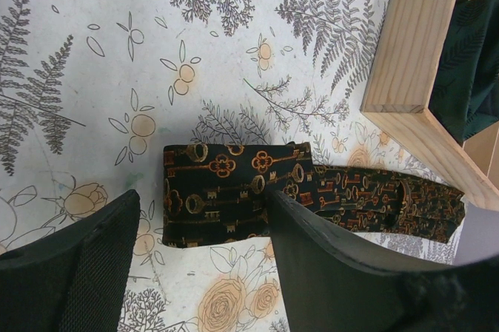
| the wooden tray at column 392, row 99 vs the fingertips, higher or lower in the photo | higher |
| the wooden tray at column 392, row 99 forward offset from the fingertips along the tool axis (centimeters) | 12.0 |
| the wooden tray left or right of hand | right |
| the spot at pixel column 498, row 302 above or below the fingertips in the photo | below |
